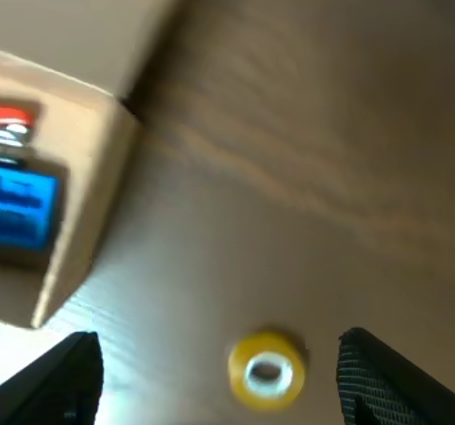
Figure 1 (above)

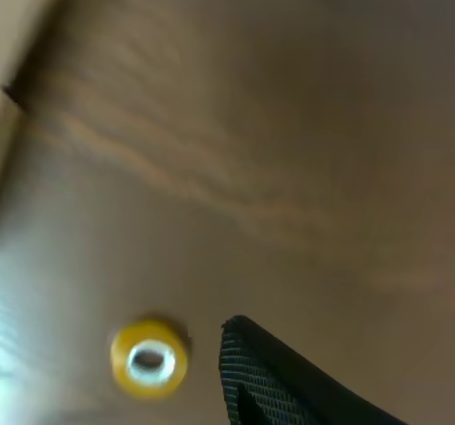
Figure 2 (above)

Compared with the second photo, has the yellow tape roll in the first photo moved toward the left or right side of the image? right
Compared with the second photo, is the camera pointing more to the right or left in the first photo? left
